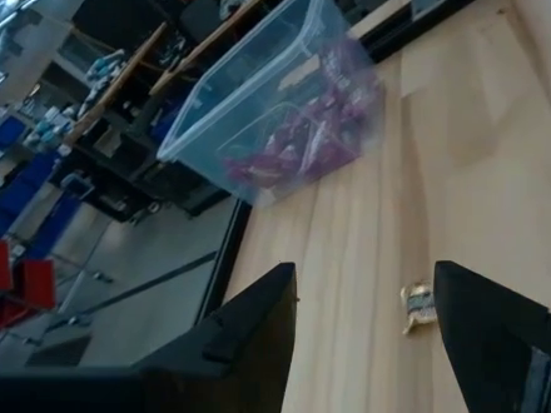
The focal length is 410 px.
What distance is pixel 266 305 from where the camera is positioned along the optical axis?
0.079 meters

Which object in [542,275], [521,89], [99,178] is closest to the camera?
[542,275]

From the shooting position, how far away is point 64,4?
441.5 cm

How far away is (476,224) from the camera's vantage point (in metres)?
0.287

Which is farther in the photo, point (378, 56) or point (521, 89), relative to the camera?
point (378, 56)

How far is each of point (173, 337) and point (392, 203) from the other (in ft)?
7.430

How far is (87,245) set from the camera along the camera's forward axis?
508.4cm

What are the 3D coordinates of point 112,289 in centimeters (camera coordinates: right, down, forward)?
(-140.4, 72.5, 369.0)

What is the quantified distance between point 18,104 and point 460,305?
17.781 feet

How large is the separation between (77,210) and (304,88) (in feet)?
16.812

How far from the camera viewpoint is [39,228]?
453.6 cm

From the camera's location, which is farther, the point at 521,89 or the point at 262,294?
the point at 521,89

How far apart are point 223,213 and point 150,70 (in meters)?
1.533

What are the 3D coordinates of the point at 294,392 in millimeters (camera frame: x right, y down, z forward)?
(16, 152, 329)

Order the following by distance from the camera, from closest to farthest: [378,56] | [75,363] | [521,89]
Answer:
[521,89] → [378,56] → [75,363]

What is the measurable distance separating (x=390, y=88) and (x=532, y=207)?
281mm

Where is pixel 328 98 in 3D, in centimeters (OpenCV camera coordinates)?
(5.4, -10.9, 40.6)

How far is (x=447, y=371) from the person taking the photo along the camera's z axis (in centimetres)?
24.2

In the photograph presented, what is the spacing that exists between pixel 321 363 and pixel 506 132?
9.60 inches

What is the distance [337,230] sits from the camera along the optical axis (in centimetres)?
41.0

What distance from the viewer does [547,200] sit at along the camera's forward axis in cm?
25.4

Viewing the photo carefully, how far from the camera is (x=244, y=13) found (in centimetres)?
241.1

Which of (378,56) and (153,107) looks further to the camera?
(153,107)
